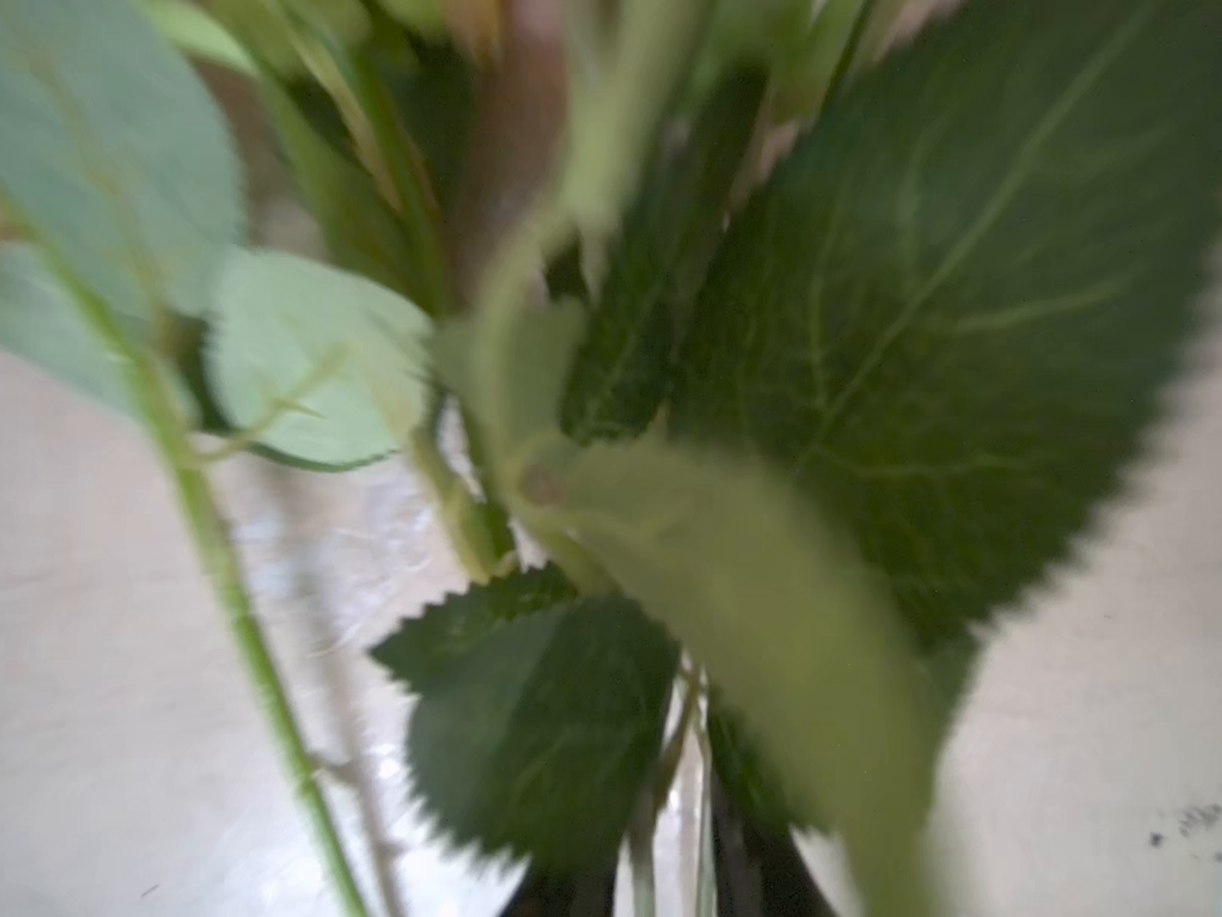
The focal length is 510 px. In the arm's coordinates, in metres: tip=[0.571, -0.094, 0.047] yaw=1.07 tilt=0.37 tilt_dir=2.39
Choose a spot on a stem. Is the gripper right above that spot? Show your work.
Stem: at (214, 558)
Where the gripper would land: (652, 668)
Gap right in the picture ≈ -0.096 m
Gap up in the picture ≈ 0.027 m
Picture right, in the arm's axes = (cos(yaw), sin(yaw)) = (cos(1.07), sin(1.07)) = (0.480, 0.877)
Picture up, in the arm's axes = (-sin(yaw), cos(yaw)) = (-0.877, 0.480)
Move = gap right × picture right + gap up × picture up = -0.096 × (0.480, 0.877) + 0.027 × (-0.877, 0.480) = (-0.070, -0.071) m
Goal = tip + move = (0.571, -0.094) + (-0.070, -0.071) = (0.501, -0.165) m
Length of the move = √((-0.070)² + (-0.071)²) = 0.100 m
Lined up (within 0.02 m)? 0.100 ≥ 0.02, so no
